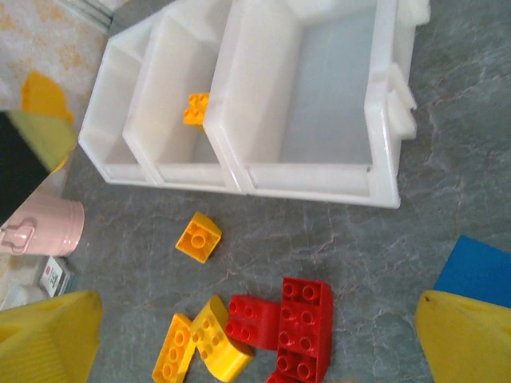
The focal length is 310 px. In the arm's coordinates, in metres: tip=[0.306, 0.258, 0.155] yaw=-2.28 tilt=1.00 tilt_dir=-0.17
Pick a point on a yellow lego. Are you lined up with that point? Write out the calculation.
Yellow lego: pixel (201, 235)
Going straight down, the gripper lands at: (397, 303)
Gap right in the picture ≈ -0.159 m
Gap up in the picture ≈ 0.060 m
Picture right, in the arm's axes = (cos(yaw), sin(yaw)) = (cos(-2.28), sin(-2.28)) = (-0.651, -0.759)
Picture up, in the arm's axes = (-sin(yaw), cos(yaw)) = (0.759, -0.651)
Move = gap right * picture right + gap up * picture up = -0.159 * (-0.651, -0.759) + 0.060 * (0.759, -0.651) = (0.149, 0.082) m
New position = tip + move = (0.306, 0.258) + (0.149, 0.082) = (0.455, 0.340) m
Length of the move = sqrt(0.149^2 + 0.082^2) = 0.170 m
Lined up (within 0.02 m)? 0.170 >= 0.02, so no
